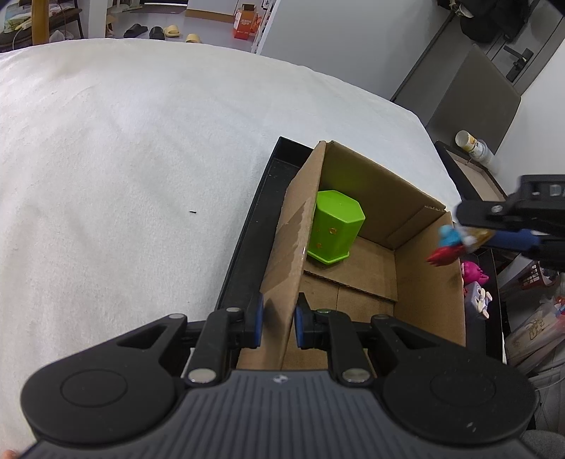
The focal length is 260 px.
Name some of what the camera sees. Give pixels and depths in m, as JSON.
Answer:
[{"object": "green hexagonal pot", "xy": [333, 227], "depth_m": 0.210}, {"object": "cardboard box", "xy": [367, 282], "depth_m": 0.250}, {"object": "black tray", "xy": [247, 247], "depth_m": 0.234}]

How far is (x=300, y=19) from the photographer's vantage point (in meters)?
1.036

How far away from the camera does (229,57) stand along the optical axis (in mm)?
450

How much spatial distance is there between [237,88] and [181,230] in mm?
291

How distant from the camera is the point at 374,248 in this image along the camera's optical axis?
27.7 cm

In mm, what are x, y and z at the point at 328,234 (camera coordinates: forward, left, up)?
(215, -40, 2)

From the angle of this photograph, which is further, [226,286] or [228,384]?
[226,286]

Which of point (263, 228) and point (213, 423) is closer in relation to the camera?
point (213, 423)

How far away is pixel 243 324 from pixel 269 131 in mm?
302

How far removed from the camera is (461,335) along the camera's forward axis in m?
0.158

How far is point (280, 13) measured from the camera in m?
1.010

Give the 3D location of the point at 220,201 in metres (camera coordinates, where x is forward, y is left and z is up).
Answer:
(0.253, 0.057, 0.034)

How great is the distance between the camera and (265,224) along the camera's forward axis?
0.830 feet

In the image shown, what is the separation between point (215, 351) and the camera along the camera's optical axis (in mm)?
69

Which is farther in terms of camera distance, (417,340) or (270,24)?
(270,24)

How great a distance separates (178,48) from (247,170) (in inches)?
15.31

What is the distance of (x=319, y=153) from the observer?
192 mm

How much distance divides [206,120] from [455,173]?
1.853ft
